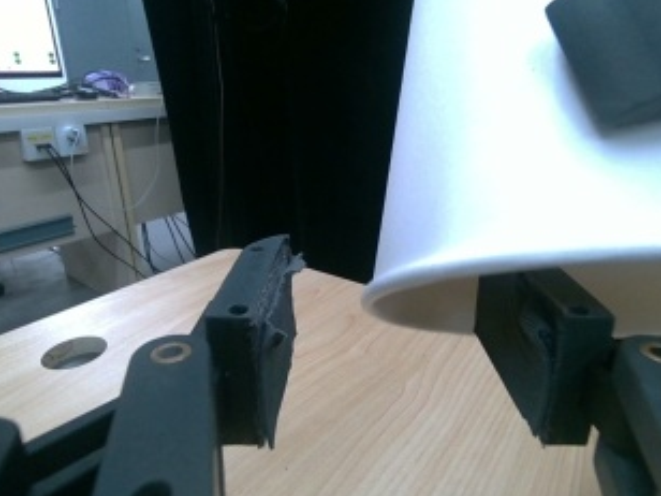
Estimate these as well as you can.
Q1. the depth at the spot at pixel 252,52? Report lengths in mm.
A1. Its depth is about 1312mm.

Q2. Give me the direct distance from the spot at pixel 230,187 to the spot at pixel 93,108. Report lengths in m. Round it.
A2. The distance is about 0.47m.

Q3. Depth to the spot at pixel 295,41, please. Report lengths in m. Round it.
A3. I'd estimate 1.23m.

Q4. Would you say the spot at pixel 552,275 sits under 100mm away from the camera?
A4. yes

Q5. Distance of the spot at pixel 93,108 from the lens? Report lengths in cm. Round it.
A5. It's 140cm away.

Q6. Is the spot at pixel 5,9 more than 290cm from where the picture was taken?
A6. no

